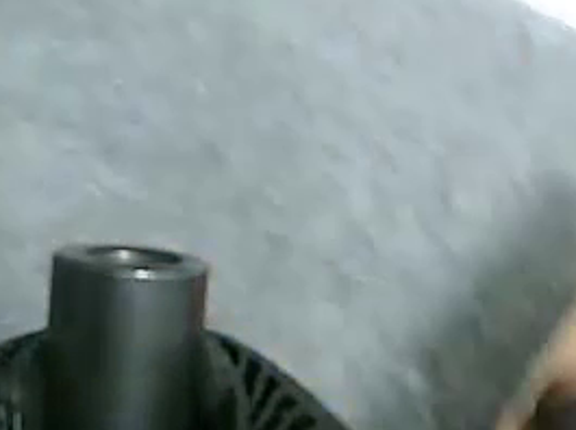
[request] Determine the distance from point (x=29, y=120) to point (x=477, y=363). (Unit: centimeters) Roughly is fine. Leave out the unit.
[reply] 15
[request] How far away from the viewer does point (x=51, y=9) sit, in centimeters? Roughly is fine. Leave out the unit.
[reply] 34
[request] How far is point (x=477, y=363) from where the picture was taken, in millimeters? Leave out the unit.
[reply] 279
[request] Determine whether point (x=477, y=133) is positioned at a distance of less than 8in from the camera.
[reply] No
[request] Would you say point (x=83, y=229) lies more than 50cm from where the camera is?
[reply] No
